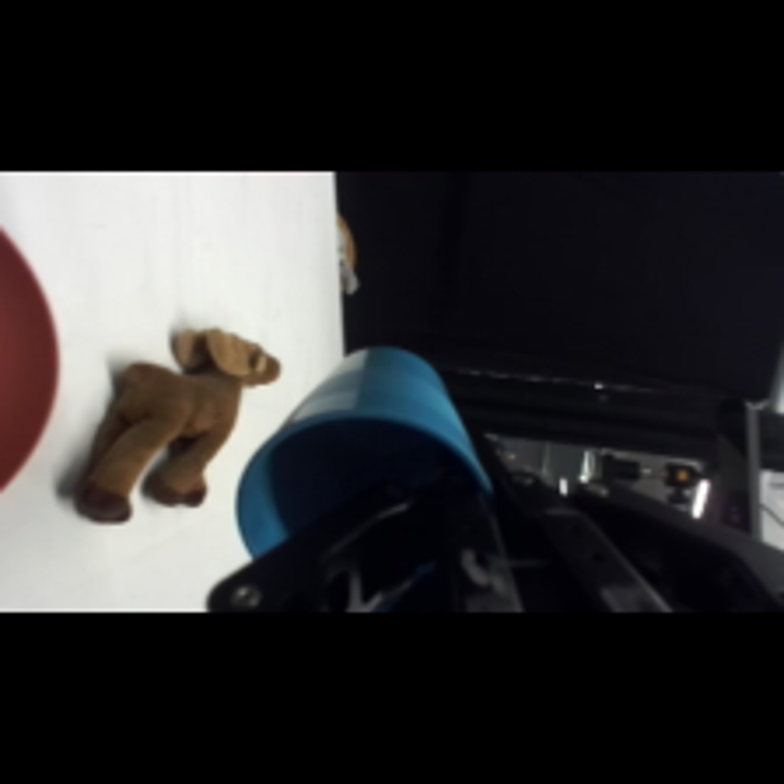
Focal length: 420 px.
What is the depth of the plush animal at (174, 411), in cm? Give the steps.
Actual size ≈ 17.9 cm
Edge pixels: (110, 519), (222, 333)
Size in the image = sqrt((222 - 110)^2 + (519 - 333)^2) = 217 px
Depth = focal length * actual size / size in the image = 420 * 17.9 / 217 = 34.6 cm
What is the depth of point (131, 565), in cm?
35.9
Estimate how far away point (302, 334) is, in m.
0.61
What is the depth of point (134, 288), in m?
0.34
